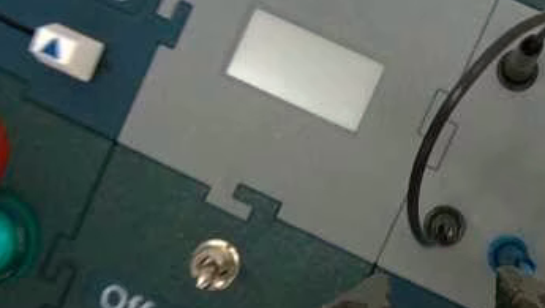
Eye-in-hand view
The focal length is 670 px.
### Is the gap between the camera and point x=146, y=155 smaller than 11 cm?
no

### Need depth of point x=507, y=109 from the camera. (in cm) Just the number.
21.2

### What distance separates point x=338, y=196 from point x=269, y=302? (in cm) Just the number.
4.3

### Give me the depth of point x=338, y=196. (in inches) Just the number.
8.9

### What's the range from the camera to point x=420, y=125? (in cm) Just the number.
22.0

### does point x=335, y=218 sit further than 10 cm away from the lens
yes

